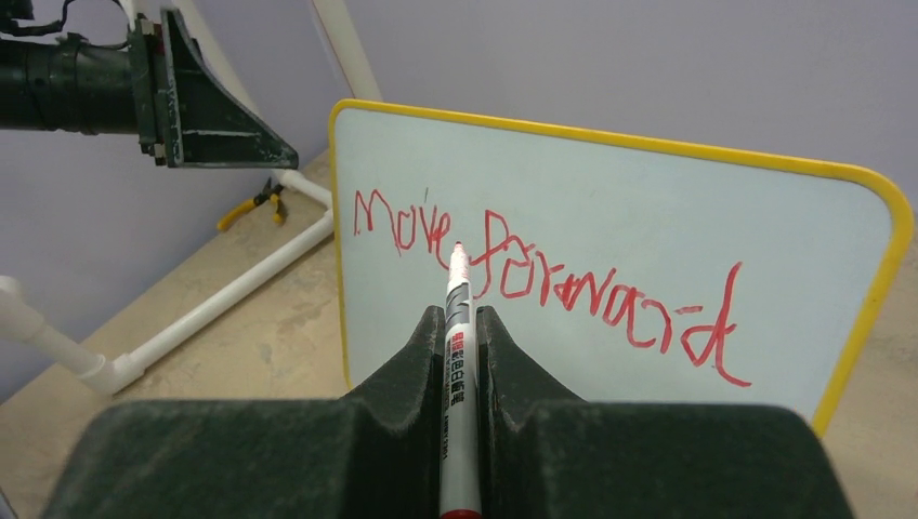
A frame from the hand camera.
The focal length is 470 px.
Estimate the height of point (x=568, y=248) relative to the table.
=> Its height is 20.9 centimeters.
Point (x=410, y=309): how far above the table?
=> Its height is 13.3 centimeters.
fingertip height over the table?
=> I'd estimate 28.0 centimeters.
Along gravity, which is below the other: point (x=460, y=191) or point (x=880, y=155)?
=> It's point (x=880, y=155).
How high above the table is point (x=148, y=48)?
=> Its height is 33.5 centimeters.
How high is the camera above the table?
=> It's 40.0 centimeters up.
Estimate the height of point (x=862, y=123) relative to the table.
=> It's 8.7 centimeters up.
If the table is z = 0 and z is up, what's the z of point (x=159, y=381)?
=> It's 0.0 centimeters up.
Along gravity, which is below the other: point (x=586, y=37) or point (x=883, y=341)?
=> Point (x=883, y=341) is lower.
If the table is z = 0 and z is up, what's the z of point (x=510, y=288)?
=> It's 17.6 centimeters up.
